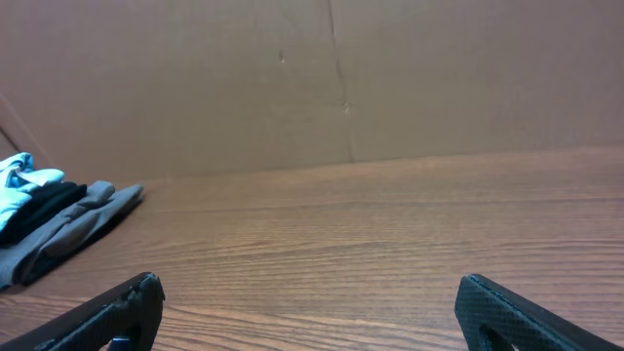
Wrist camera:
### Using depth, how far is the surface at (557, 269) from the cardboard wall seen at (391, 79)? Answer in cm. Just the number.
37.0

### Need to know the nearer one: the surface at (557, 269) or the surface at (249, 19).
surface at (557, 269)

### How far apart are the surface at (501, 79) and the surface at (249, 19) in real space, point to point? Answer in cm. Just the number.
44.0

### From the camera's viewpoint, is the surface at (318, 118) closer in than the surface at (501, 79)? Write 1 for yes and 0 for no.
0

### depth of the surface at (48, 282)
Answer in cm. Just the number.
46.6

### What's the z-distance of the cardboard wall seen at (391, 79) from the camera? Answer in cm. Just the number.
55.2

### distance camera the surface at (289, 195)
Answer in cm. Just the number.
57.0

